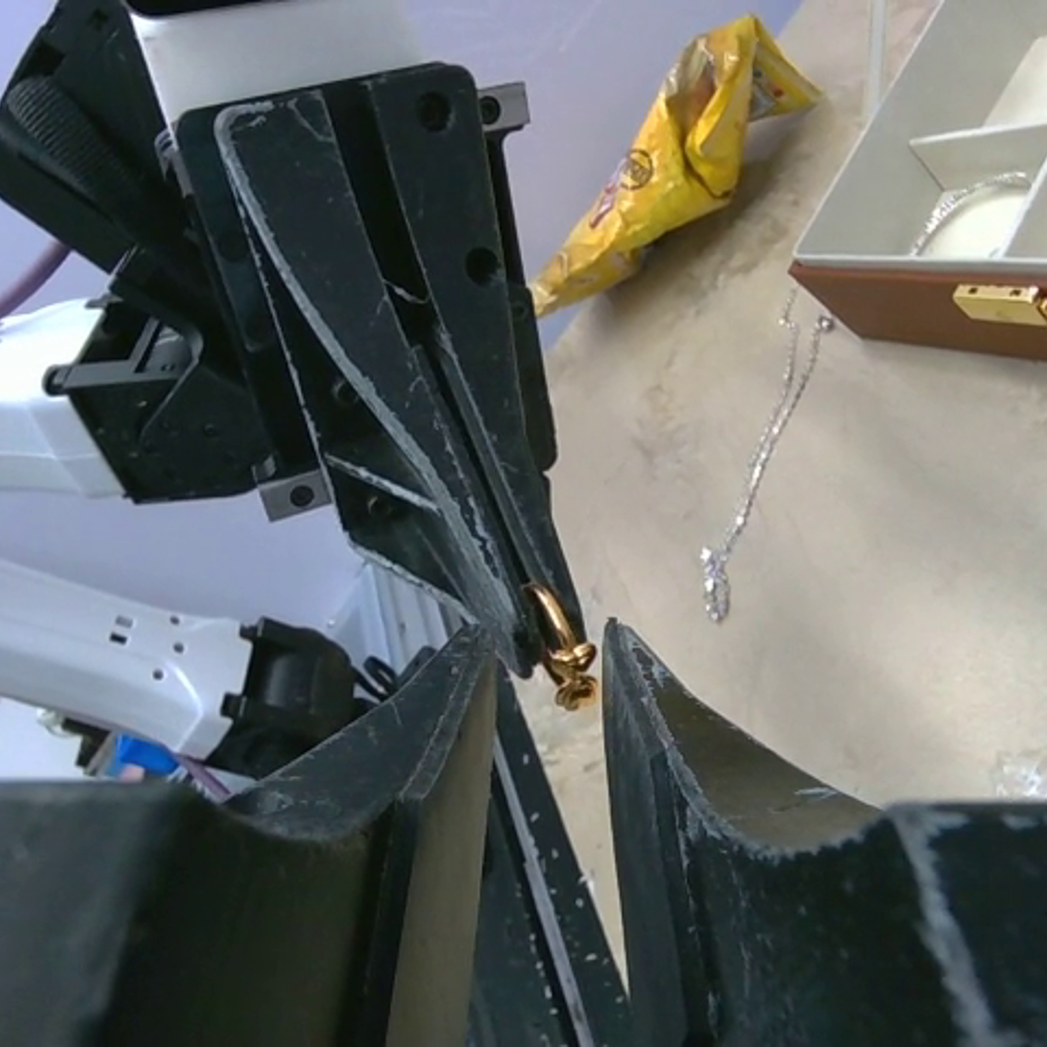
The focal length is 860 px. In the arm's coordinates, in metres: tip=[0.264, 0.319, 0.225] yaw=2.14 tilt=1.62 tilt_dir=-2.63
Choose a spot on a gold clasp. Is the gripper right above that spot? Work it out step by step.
Gold clasp: at (570, 655)
Where the gripper would land: (556, 646)
Offset right in the picture ≈ 0.003 m
Offset up in the picture ≈ -0.003 m
Picture right, in the arm's axes = (cos(yaw), sin(yaw)) = (cos(2.14), sin(2.14)) = (-0.539, 0.842)
Picture up, in the arm's axes = (-sin(yaw), cos(yaw)) = (-0.842, -0.539)
Move = offset right × picture right + offset up × picture up = 0.003 × (-0.539, 0.842) + (-0.003) × (-0.842, -0.539) = (0.001, 0.004) m
New position = tip + move = (0.264, 0.319) + (0.001, 0.004) = (0.265, 0.323) m
Length of the move = √(0.001² + 0.004²) = 0.004 m
Lined up (within 0.02 m)? 0.004 < 0.02, so yes
